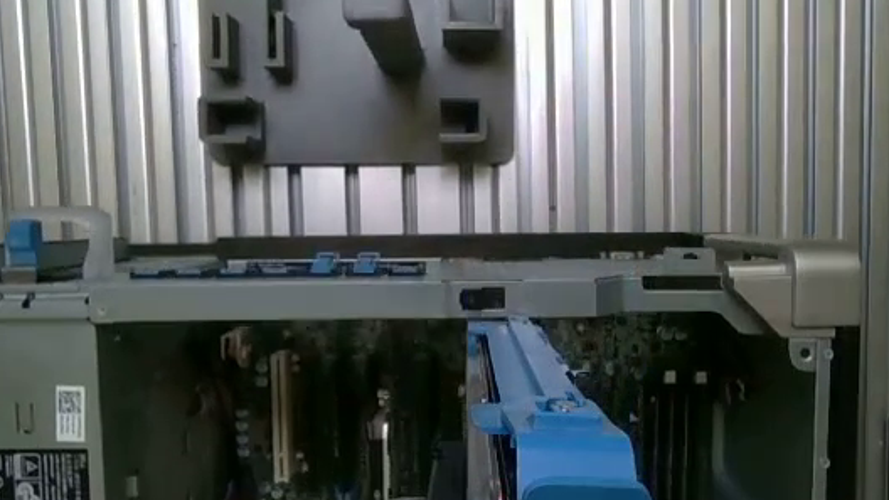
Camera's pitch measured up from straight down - 3°
